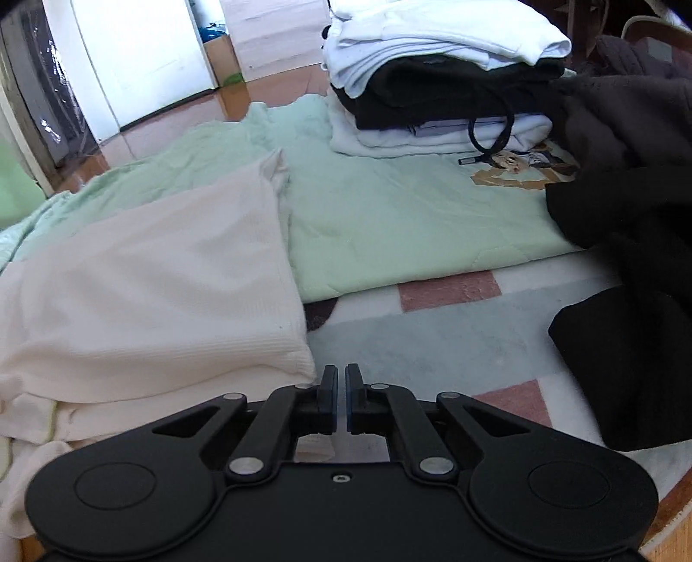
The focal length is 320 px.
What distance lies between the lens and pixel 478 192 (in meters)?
0.261

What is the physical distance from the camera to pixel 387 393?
0.094 m

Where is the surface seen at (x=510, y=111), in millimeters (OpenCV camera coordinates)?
(184, -200, 272)

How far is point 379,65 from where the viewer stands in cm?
25.0

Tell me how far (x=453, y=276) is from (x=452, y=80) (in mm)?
209

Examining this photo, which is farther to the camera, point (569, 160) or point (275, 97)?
point (275, 97)

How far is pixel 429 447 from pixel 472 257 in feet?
0.569

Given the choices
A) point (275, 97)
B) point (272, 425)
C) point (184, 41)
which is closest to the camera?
point (272, 425)

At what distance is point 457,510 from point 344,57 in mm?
351

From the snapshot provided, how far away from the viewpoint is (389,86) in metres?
0.265

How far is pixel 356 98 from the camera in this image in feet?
0.937

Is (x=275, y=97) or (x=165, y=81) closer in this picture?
(x=275, y=97)

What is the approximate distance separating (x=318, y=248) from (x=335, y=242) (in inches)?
0.55

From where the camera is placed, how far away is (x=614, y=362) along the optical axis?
4.77 inches

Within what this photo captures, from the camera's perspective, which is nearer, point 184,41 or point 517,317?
point 517,317

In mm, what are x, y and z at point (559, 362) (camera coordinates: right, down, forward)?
(121, 37, 146)

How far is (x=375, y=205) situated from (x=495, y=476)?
24.9cm

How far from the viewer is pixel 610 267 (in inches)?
7.11

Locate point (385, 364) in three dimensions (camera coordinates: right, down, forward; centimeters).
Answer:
(2.4, 3.7, 17.1)

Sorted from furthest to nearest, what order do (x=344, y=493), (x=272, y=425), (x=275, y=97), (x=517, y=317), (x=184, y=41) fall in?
(x=184, y=41), (x=275, y=97), (x=517, y=317), (x=272, y=425), (x=344, y=493)

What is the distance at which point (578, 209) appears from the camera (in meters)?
0.188

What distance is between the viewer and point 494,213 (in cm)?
23.8

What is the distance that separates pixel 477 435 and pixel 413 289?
0.473ft
